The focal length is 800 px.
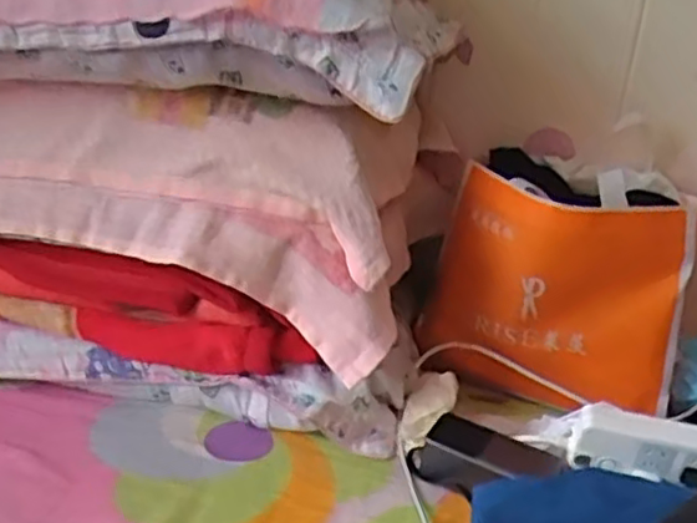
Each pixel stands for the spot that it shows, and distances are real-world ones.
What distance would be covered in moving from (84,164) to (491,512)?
18.92 inches

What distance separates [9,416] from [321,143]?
40.9cm

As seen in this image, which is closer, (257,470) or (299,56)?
(299,56)

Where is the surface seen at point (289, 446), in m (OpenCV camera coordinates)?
(-0.056, 0.178, 0.778)

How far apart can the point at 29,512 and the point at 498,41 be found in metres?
0.674

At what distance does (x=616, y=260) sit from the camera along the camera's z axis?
30.45 inches

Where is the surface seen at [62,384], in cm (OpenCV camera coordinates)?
(-29.0, 12.5, 84.1)

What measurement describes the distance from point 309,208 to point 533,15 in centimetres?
37.7

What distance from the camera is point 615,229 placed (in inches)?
29.93

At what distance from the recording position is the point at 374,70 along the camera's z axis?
2.088ft

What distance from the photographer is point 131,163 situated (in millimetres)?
753

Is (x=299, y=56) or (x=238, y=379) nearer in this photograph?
(x=299, y=56)

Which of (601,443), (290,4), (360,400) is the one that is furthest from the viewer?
(360,400)

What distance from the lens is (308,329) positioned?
73.8 cm

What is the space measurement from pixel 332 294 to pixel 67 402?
30.9 cm

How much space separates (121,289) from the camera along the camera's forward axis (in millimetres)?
793

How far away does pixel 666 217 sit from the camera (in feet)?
2.492

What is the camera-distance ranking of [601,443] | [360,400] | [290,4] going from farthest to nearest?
[360,400] → [601,443] → [290,4]

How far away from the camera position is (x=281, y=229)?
0.726 meters

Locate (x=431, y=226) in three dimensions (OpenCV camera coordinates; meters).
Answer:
(0.098, -0.042, 0.943)

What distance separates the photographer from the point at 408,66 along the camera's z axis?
63.5cm

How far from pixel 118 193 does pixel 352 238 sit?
22.9cm
